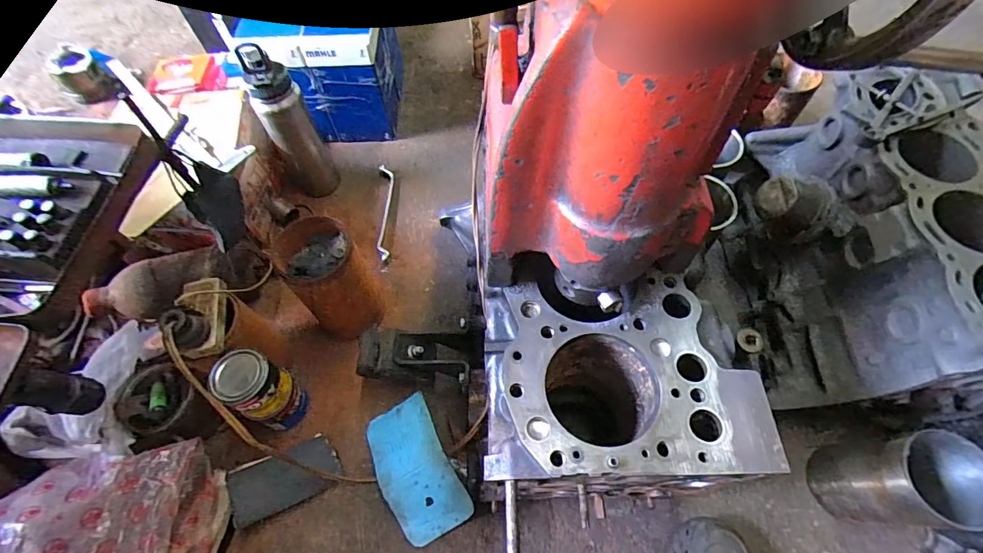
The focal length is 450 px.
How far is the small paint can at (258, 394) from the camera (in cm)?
61.2
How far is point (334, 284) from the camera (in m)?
0.615
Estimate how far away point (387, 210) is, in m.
0.836
